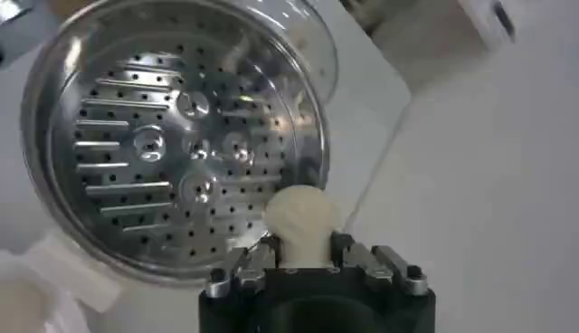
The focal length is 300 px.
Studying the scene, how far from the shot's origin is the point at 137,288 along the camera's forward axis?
0.434m

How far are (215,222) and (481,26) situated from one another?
2.284ft

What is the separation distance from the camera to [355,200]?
2.162 feet

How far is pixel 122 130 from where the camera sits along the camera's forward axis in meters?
0.323

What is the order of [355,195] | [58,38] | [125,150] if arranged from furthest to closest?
1. [355,195]
2. [125,150]
3. [58,38]

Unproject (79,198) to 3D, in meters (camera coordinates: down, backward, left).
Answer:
(0.028, -0.294, 0.214)

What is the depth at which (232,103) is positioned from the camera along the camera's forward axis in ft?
1.279

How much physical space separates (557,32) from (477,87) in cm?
15.2

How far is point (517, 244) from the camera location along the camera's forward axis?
1.148ft

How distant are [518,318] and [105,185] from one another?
0.453 m

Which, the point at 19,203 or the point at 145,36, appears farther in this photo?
the point at 19,203

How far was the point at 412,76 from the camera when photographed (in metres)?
0.890

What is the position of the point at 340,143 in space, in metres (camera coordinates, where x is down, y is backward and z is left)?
(-0.061, -0.663, -0.109)

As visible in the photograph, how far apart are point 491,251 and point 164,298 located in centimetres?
46.4

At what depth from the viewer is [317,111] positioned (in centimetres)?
37.3

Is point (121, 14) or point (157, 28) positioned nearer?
point (121, 14)

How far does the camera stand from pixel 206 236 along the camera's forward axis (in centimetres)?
35.4
